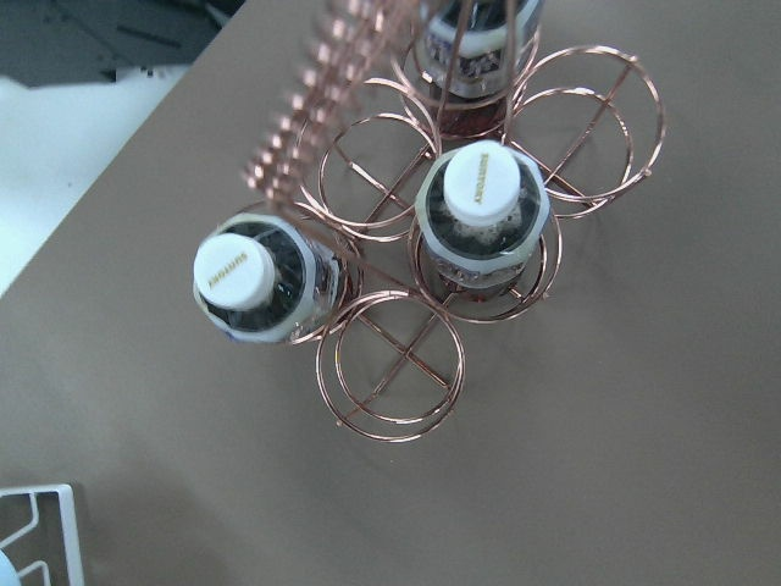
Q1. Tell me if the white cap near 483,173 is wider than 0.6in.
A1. Yep.

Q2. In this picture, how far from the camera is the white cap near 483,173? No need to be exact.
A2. I'd estimate 9in.

